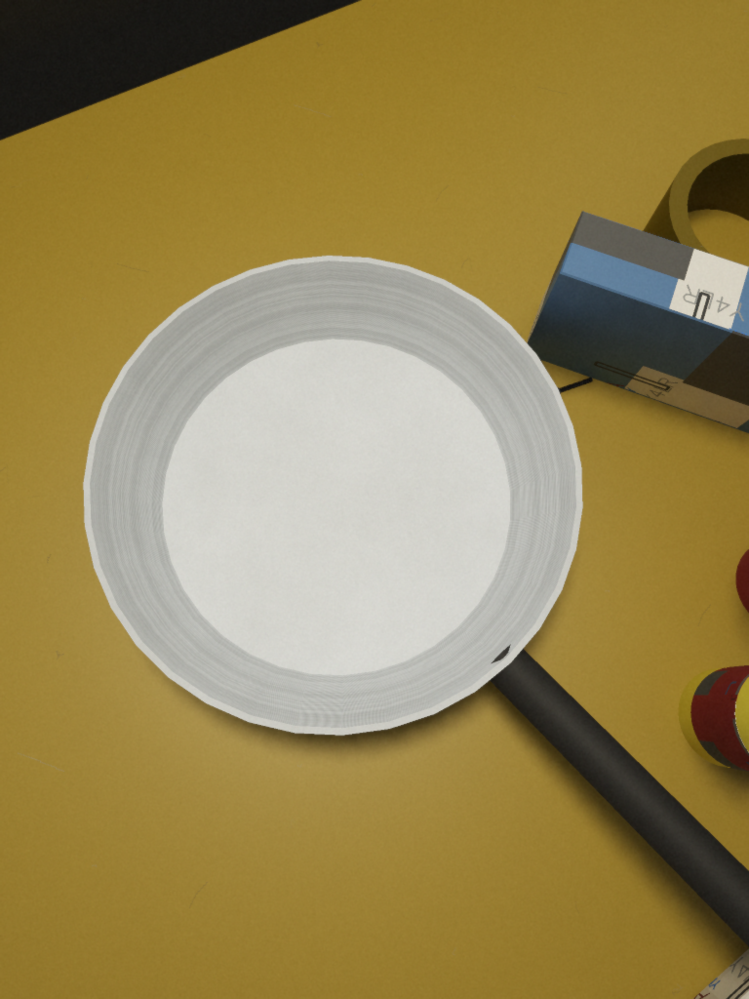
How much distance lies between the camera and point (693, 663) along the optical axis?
38.3 centimetres

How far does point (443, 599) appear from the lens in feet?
1.264

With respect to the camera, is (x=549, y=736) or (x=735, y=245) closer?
(x=549, y=736)

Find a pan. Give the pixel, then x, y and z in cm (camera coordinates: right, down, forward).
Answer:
[358,520], at (-0.9, 1.1, 39.5)

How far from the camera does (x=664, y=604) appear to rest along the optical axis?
0.391 m

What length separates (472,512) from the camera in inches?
15.66

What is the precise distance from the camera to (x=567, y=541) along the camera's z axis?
1.164 feet

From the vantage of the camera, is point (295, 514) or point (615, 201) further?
point (615, 201)

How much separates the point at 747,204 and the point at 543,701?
324 millimetres

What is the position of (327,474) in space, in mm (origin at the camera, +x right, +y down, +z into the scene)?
(-26, -13, 402)

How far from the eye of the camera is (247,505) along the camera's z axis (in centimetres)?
39.6

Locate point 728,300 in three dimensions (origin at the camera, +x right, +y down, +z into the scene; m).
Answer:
(0.163, -0.092, 0.344)

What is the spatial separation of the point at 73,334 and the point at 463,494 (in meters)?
0.239

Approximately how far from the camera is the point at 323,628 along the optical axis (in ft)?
1.247

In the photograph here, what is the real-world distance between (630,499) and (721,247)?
0.172m

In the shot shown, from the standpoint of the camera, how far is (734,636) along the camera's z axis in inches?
15.24

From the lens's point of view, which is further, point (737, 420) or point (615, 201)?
point (615, 201)

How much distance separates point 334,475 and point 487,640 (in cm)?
11.9
